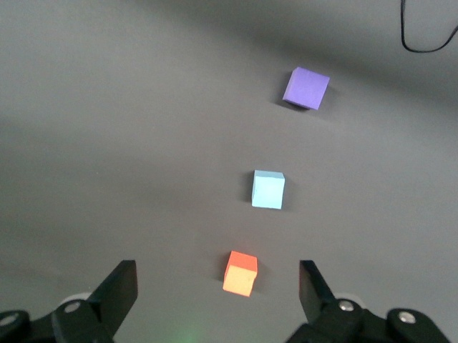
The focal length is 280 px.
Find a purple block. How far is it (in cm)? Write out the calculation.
Pixel: (305, 88)
Edges: (288, 82), (323, 95)
Span in the image = √((323 - 288)² + (95 - 82)²) = 37 px
Physical span ≈ 6.8 cm
Depth = focal length · physical span / span in the image = 280 · 6.8 / 37 = 51.5 cm
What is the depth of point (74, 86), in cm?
58.4
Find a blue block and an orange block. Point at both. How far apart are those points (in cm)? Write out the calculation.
Blue block: at (269, 182), depth ≈ 53.9 cm
Orange block: at (240, 273), depth ≈ 58.9 cm
Offset in the image plane ≈ 20.3 cm
Depth offset = 58.9 - 53.9 = 5.0 cm
Straight-line distance = √(offset in the image plane² + depth offset²) = √(20.3² + 5.0²) = 20.9 cm
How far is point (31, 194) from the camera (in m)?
0.643
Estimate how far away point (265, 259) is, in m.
0.643
